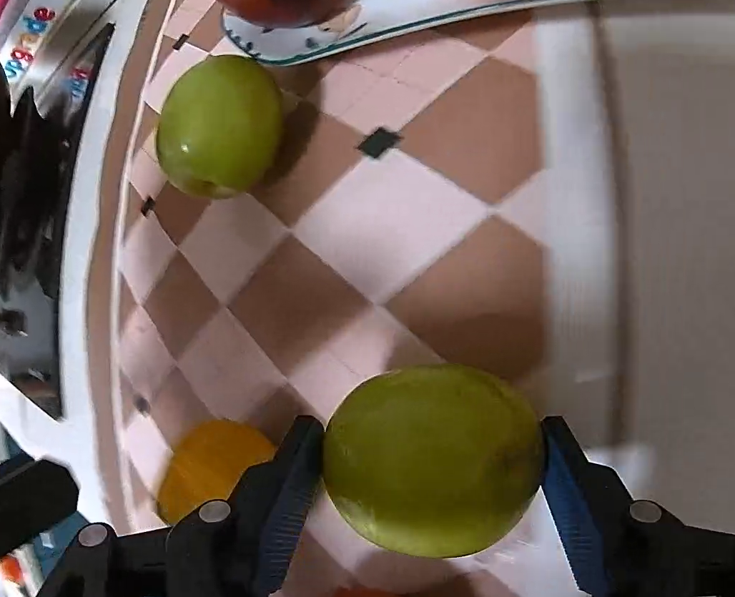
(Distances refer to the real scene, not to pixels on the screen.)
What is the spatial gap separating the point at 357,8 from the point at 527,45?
0.243 feet

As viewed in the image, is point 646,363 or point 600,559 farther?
point 646,363

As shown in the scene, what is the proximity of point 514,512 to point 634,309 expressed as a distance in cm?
6.5

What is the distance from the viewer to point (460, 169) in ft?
0.452

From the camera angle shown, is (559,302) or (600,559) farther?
(559,302)

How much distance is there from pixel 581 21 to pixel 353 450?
0.492ft

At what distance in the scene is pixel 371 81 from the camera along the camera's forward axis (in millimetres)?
159

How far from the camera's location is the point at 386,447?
92mm

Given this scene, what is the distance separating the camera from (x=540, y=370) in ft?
0.398

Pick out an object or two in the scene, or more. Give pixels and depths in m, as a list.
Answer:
- green apple (431, 457): 0.087 m

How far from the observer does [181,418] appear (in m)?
0.213

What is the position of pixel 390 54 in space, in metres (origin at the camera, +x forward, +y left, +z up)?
(0.155, -0.006, 0.096)

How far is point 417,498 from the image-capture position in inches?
3.39

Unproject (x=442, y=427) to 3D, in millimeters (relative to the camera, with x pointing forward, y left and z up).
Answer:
(89, -15, -27)

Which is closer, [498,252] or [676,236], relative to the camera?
[676,236]

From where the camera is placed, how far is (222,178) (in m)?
0.155

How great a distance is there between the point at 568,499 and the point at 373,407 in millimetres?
49

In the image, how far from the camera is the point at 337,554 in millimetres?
157
